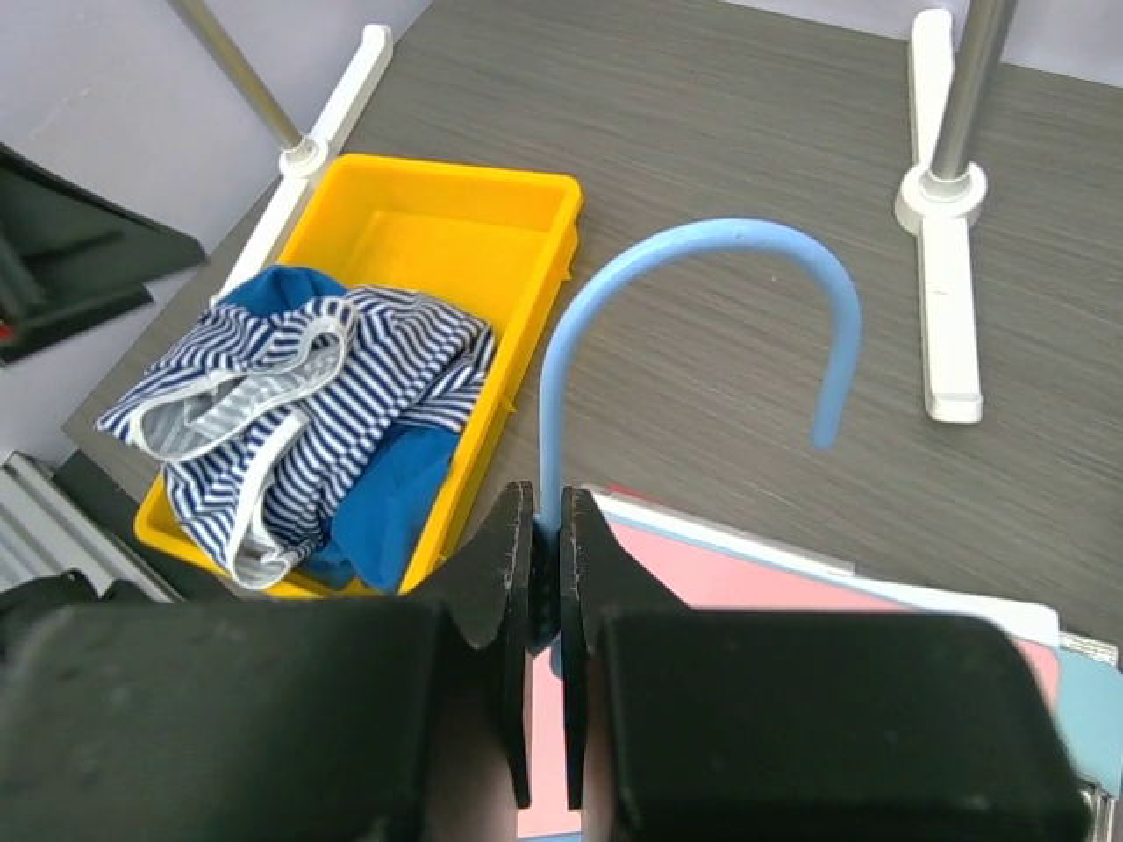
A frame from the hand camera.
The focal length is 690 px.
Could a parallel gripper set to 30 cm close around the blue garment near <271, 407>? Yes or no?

Yes.

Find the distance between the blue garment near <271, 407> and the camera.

~45.1 cm.

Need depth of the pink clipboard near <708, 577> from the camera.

~43.8 cm.

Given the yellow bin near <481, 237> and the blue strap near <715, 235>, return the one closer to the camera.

The blue strap.

